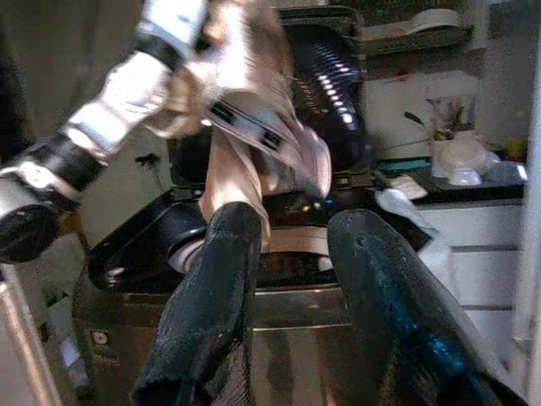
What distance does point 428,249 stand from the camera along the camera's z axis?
1.497 feet

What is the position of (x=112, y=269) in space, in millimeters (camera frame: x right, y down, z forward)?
(-269, 121, 583)

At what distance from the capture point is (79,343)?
54.2 cm

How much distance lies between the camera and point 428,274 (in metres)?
0.068

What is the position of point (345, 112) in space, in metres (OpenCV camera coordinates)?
(0.160, -0.182, 0.732)

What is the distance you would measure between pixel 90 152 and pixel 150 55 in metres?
0.109

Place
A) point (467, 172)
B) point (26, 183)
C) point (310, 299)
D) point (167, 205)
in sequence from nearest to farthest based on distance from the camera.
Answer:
point (26, 183) → point (310, 299) → point (167, 205) → point (467, 172)

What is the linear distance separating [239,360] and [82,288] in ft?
1.870

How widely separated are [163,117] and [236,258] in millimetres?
311

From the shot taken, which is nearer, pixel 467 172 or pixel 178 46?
pixel 178 46

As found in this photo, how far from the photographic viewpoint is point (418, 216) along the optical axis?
0.574m

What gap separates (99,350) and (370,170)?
2.009ft

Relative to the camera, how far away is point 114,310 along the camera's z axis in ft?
1.672

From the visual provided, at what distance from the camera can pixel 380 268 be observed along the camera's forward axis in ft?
0.231

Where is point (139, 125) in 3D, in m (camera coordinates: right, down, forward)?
(-0.129, -0.072, 0.340)

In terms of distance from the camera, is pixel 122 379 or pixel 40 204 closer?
pixel 40 204

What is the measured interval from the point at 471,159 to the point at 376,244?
48.36 inches

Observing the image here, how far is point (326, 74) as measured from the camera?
733mm

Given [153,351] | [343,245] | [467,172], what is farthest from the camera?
[467,172]

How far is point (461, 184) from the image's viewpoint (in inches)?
43.55

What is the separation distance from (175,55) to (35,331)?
0.486m

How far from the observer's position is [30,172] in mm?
311

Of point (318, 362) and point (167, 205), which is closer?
point (318, 362)
